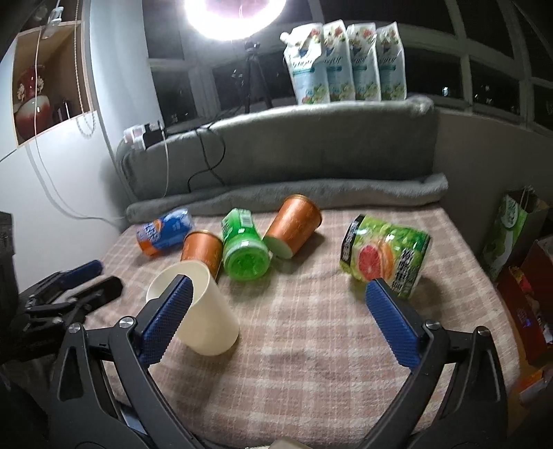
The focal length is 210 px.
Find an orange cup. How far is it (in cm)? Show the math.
Position in the image: (298, 219)
Opposite edges: (277, 214), (307, 239)
Size in the image = √((307 - 277)² + (239 - 214)²) = 39 px
Actual size ≈ 5.8 cm
Depth = focal length · actual size / size in the image = 210 · 5.8 / 39 = 31.2 cm
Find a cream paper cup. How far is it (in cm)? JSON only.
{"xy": [210, 328], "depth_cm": 17.9}
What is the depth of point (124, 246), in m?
0.446
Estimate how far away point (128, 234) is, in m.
0.499
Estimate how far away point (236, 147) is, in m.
0.434
